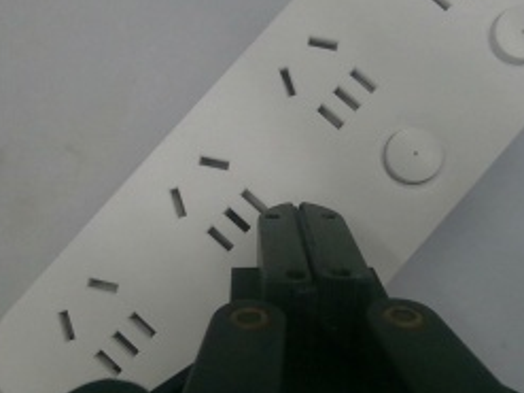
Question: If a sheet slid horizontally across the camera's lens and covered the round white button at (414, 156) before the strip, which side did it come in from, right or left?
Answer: right

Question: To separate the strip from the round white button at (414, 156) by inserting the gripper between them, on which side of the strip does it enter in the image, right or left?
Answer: right

